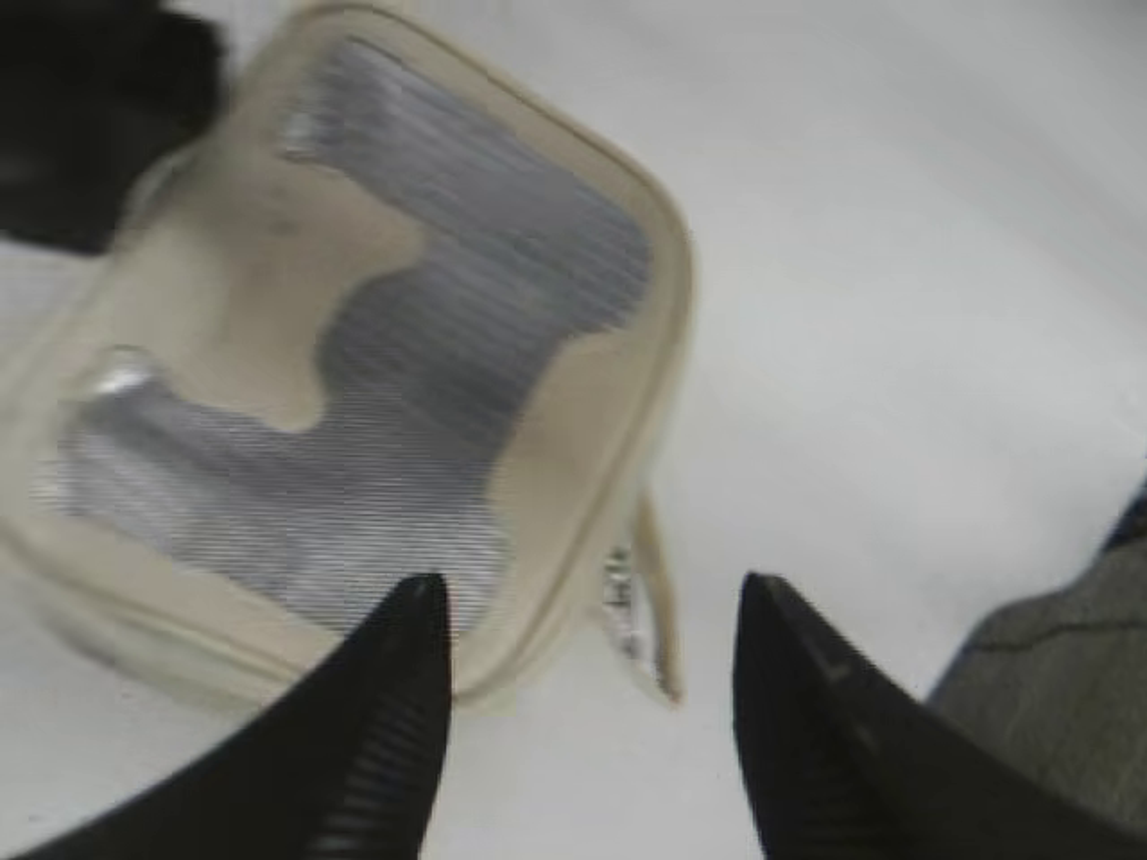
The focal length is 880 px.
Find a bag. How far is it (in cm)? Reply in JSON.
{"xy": [359, 396], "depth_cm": 22.7}
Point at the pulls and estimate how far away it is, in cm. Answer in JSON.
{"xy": [620, 592], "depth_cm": 36.3}
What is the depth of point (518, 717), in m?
0.34
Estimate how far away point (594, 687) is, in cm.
35.0
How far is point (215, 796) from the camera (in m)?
0.07
